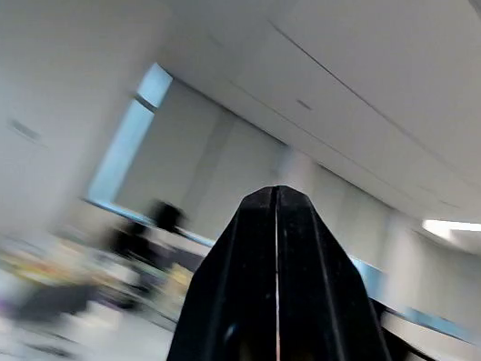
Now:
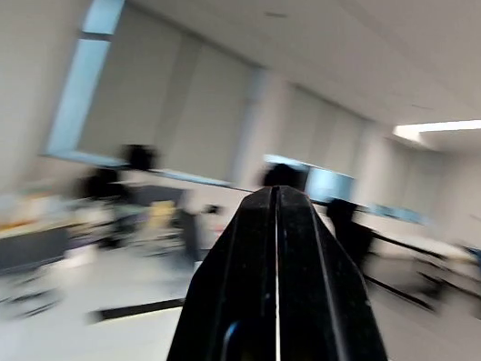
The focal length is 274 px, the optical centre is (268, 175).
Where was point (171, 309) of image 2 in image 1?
out of view
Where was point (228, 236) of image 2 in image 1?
on the gripper
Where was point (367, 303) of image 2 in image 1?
on the gripper
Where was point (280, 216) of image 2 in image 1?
on the gripper
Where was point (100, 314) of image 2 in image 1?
out of view
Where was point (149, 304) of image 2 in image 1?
out of view
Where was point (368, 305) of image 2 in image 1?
on the gripper
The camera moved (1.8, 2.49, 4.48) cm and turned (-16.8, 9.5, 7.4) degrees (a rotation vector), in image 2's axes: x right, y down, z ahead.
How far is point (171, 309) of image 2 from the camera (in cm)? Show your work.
Same point in image 1: out of view, so can't triangulate
Depth by eye ≈ 71.3 cm
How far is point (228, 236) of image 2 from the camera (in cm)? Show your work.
Same point in image 1: it moves with the camera, so can't triangulate
Depth by eye ≈ 6.7 cm
